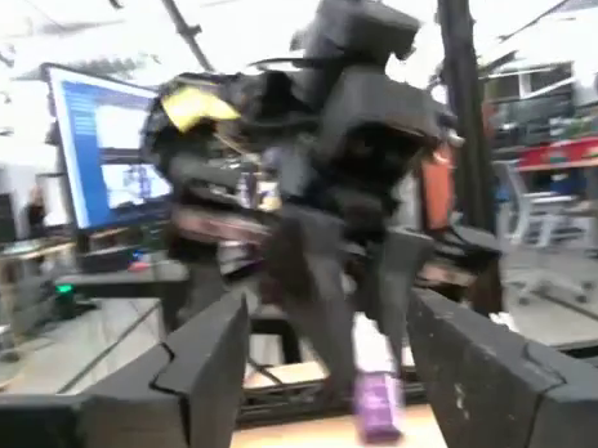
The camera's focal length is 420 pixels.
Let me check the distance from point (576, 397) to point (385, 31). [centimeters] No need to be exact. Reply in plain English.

About 22 centimeters, straight-line.

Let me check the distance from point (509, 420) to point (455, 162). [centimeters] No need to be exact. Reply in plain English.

About 49 centimeters, straight-line.

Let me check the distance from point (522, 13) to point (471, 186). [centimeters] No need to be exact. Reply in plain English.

About 485 centimeters, straight-line.

